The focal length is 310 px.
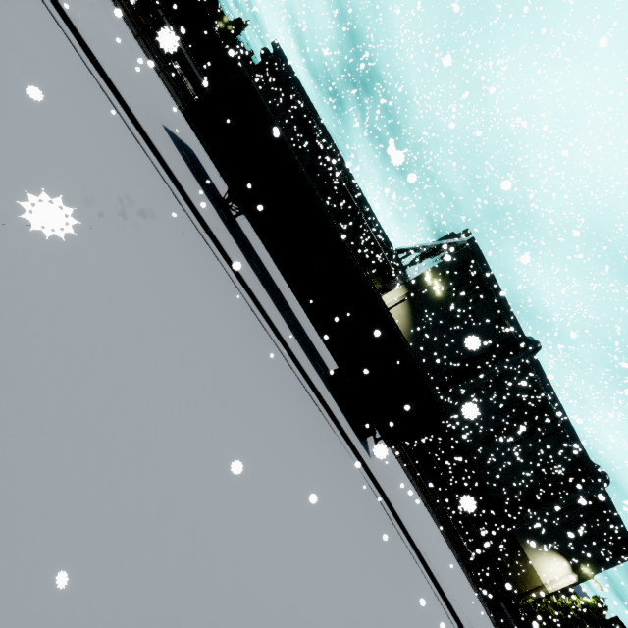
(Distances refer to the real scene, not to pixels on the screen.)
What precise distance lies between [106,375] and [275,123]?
35.8ft

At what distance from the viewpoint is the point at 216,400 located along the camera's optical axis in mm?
5531

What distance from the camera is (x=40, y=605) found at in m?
2.19

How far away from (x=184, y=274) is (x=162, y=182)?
384cm

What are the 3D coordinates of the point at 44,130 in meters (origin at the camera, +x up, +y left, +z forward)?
(3.09, 4.52, 5.27)

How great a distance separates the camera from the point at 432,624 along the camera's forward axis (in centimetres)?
958

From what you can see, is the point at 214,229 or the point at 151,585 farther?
the point at 214,229

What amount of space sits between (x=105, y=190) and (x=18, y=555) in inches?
230

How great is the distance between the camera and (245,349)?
798 cm

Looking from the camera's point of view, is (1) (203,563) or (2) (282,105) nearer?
(1) (203,563)

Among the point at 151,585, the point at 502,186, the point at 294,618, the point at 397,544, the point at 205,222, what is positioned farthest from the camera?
the point at 397,544

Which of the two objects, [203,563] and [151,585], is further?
[203,563]

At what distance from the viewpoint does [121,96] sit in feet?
30.0

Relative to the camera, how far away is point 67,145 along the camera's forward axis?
5633 millimetres

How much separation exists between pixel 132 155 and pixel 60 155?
3.28m

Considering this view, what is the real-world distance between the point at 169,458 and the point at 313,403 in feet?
23.9

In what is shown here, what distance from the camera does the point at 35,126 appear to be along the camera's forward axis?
512 cm

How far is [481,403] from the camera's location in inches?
1330

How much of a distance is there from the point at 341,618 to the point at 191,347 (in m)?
5.39

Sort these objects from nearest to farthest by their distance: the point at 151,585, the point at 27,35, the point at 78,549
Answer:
the point at 78,549, the point at 151,585, the point at 27,35

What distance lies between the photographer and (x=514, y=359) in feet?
101

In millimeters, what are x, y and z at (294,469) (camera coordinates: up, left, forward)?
(-3394, 418, 6852)

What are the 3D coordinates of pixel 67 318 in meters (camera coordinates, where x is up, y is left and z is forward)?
(-0.05, 2.87, 3.65)
